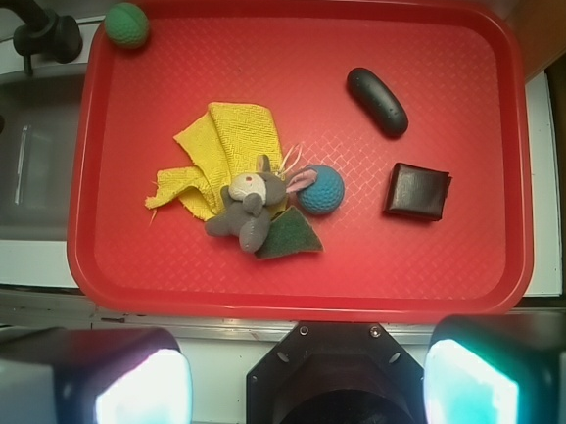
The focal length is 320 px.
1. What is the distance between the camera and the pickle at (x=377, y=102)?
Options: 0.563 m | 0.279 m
0.279 m
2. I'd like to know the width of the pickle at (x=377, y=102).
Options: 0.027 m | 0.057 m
0.027 m
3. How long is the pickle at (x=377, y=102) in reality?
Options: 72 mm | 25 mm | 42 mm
72 mm
